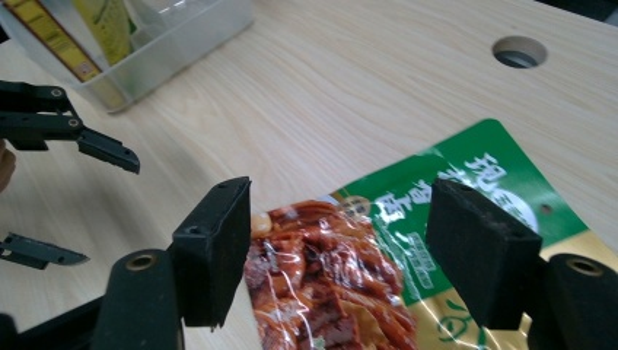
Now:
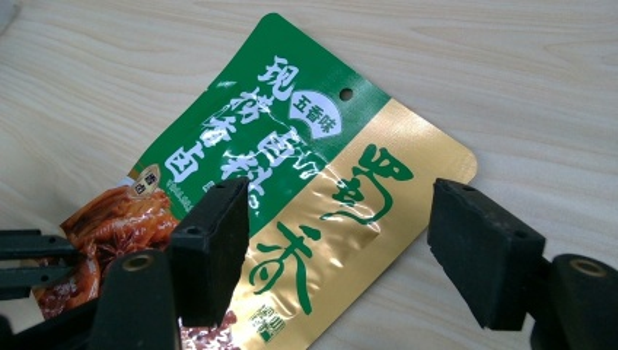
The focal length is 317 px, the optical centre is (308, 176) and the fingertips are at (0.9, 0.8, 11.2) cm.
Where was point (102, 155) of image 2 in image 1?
[308, 168]
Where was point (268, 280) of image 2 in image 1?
[452, 333]
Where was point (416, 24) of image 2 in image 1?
[610, 172]
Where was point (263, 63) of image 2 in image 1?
[472, 153]
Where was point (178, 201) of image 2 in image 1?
[383, 237]
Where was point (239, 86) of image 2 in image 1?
[446, 163]
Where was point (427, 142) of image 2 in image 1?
out of view
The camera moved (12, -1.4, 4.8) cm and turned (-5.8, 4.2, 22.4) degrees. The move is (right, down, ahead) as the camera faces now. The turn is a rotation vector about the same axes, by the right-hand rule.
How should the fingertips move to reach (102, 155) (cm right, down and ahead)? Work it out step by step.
Match in image 1: (308, 168)
Lens distortion: small
With the camera's turn undone = (308, 168) rotated by (5.8, -4.2, -22.4) degrees = (276, 142)
Shift in x = 276 - 102 = 174 px
Pixels from centre = 276 - 308 = -32 px
Depth = (focal length * move right - pixels from centre * move ahead) / shift = (317 * 12 - (-32) * 4.8) / 174 = (3804 - (-153.6)) / 174 = 3957.6 / 174 = 22.7 cm
Right of the camera = (x - centre x) * depth / focal length = (102 - 308) * 22.7 / 317 = -14.8 cm
Down from the camera = (y - centre y) * depth / focal length = (155 - 176) * 22.7 / 317 = -1.5 cm
Offset = (right, down, depth) - fingertips = (-14.8, -1.5, 22.7) - (0.9, 0.8, 11.2) = (-15.7, -2.3, 11.5) cm
Is that point where the fingertips would close? no
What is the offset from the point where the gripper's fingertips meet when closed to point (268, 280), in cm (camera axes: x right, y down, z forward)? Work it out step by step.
Match in image 1: (452, 333)
Lens distortion: small
With the camera's turn undone = (452, 333) rotated by (5.8, -4.2, -22.4) degrees = (460, 234)
Shift in x = 460 - 268 = 192 px
Pixels from centre = 460 - 308 = 152 px
Depth = (focal length * move right - pixels from centre * move ahead) / shift = (317 * 12 - 152 * 4.8) / 192 = (3804 - 729.6) / 192 = 3074.4 / 192 = 16.0 cm
Right of the camera = (x - centre x) * depth / focal length = (268 - 308) * 16.0 / 317 = -2.0 cm
Down from the camera = (y - centre y) * depth / focal length = (280 - 176) * 16.0 / 317 = 5.2 cm
Offset = (right, down, depth) - fingertips = (-2.0, 5.2, 16.0) - (0.9, 0.8, 11.2) = (-2.9, 4.4, 4.8) cm
Is that point where the fingertips would close? no
